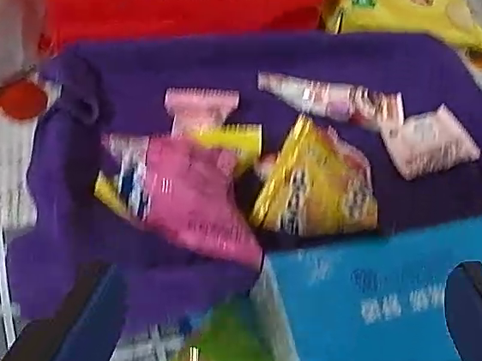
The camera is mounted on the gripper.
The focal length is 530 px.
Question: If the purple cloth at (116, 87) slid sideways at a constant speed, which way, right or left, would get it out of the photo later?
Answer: right

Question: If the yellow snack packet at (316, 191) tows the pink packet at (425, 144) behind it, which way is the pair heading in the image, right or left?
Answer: left

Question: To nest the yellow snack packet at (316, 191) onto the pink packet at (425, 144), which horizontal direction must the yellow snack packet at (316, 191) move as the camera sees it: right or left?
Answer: right

